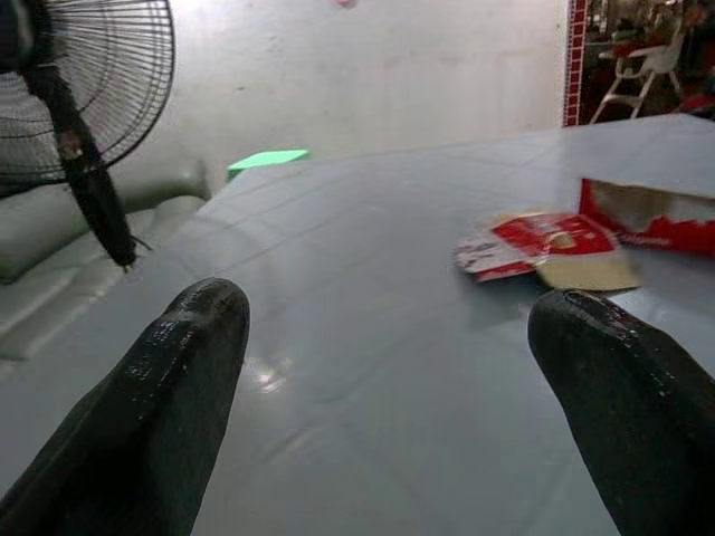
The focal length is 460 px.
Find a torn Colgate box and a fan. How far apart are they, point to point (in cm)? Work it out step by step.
Torn Colgate box: pixel (572, 251), depth ≈ 33.3 cm
Fan: pixel (87, 64), depth ≈ 66.8 cm
Offset in the image plane ≈ 62.7 cm
Depth offset = 66.8 − 33.3 = 33.5 cm
Straight-line distance = √(offset in the image plane² + depth offset²) = √(62.7² + 33.5²) = 71.1 cm
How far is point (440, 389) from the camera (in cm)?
24.4
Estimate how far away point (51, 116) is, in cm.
69.6
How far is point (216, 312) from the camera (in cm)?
8.4
